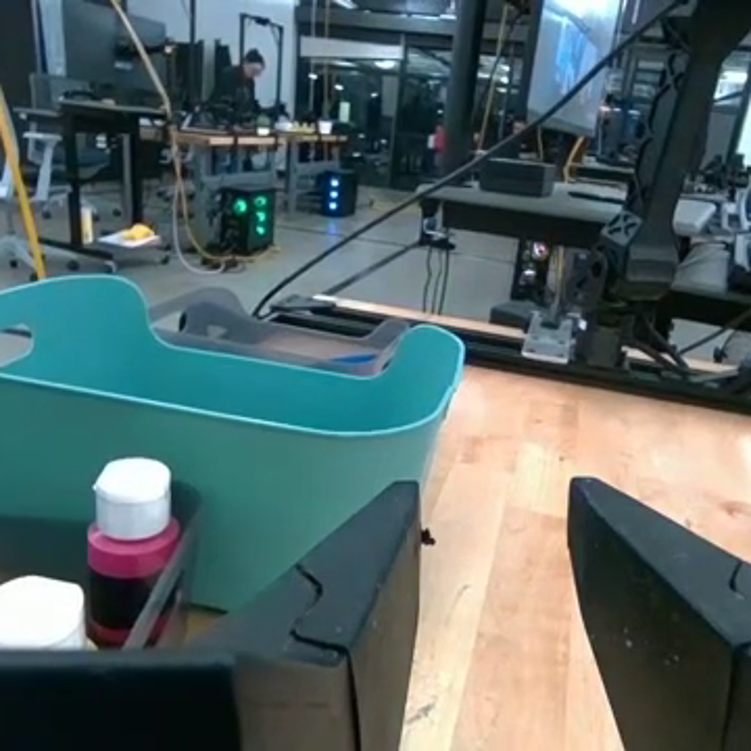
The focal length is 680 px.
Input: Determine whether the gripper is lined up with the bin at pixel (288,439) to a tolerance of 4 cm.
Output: no
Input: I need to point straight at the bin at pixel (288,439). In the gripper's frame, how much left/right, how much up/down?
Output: 6.7 cm to the left / 6.0 cm down
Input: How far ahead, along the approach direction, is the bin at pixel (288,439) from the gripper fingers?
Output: 15.5 cm
